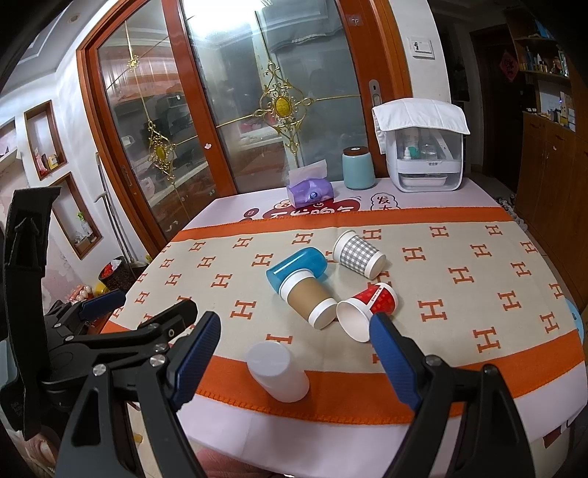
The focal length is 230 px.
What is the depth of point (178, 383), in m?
0.07
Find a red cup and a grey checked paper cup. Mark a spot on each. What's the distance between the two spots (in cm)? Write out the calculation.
Red cup: at (356, 311), depth ≈ 30.5 cm
Grey checked paper cup: at (354, 253), depth ≈ 40.0 cm
Difference in the image plane ≈ 8.5 cm
Depth difference = 40.0 - 30.5 = 9.5 cm
Straight-line distance = √(difference in the image plane² + depth difference²) = √(8.5² + 9.5²) = 12.7 cm
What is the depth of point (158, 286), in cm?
55.0
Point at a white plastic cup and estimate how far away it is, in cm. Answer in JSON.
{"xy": [272, 366], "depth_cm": 22.6}
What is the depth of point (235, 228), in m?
0.70
